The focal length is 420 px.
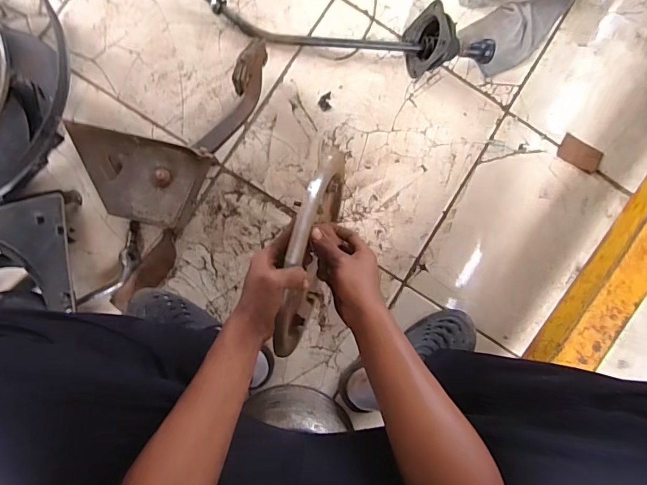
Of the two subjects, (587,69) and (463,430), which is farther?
(587,69)

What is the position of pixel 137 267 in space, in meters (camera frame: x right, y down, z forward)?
(-0.326, 0.046, 0.722)

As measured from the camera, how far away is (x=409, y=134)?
81.7cm

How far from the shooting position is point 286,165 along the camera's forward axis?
30.90 inches

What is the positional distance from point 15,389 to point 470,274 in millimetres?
699

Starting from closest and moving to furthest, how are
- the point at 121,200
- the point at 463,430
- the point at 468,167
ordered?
the point at 463,430 → the point at 121,200 → the point at 468,167

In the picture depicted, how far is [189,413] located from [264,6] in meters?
0.724

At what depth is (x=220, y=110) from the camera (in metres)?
0.776

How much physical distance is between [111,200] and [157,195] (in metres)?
0.071

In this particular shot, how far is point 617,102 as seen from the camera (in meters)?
0.865

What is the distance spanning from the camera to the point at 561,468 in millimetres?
406

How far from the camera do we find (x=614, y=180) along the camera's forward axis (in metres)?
0.842

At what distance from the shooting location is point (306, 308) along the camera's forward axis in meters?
0.707

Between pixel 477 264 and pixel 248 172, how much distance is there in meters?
0.454

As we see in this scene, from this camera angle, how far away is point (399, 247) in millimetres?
788

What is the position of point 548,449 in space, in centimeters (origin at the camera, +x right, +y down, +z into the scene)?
(21.8, 20.4, 41.6)

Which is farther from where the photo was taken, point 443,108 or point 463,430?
point 443,108

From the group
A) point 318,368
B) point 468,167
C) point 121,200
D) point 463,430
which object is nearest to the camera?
point 463,430

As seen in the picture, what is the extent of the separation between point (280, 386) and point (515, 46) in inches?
30.57

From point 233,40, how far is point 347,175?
32.6cm

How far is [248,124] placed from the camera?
2.561ft

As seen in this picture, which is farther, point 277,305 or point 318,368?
point 318,368

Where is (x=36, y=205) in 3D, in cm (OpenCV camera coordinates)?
(-47.3, -6.0, 68.0)
